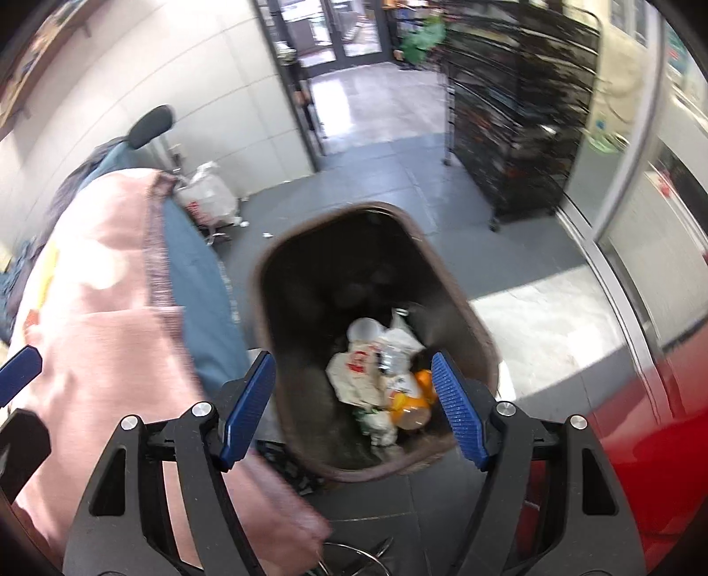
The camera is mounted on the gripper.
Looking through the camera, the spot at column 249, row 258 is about forty-three inches away.
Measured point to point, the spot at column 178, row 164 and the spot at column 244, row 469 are fifty-six inches apart.
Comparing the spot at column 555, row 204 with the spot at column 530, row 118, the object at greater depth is the spot at column 555, row 204.
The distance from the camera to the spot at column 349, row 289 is nineteen inches.
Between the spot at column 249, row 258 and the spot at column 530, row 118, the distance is forty-five inches.
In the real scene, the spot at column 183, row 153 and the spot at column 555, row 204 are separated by sixty-seven inches, point to point.
